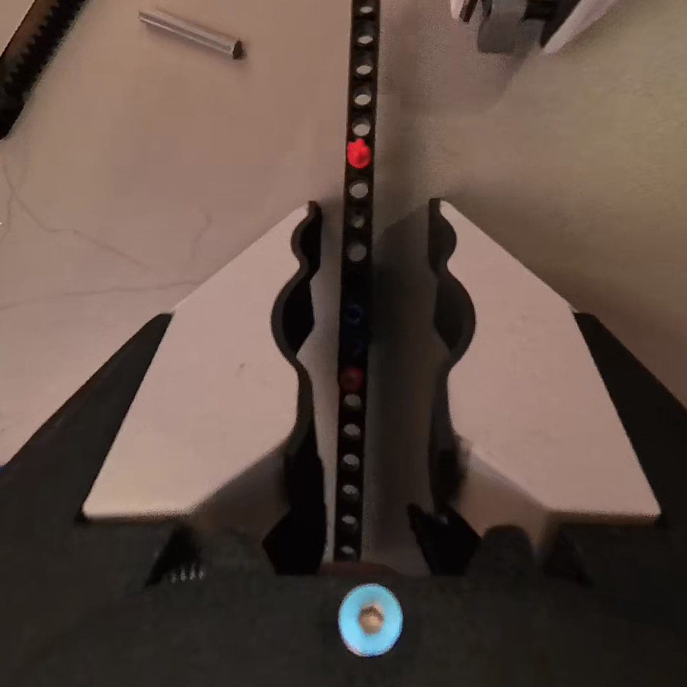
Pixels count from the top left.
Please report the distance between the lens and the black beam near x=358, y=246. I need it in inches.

5.7 inches

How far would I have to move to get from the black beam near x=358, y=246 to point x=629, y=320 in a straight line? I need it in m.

0.083 metres

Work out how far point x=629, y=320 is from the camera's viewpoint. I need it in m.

0.148 metres

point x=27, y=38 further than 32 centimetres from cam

No

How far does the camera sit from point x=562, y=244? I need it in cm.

14.6 centimetres

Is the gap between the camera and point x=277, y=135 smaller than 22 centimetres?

Yes

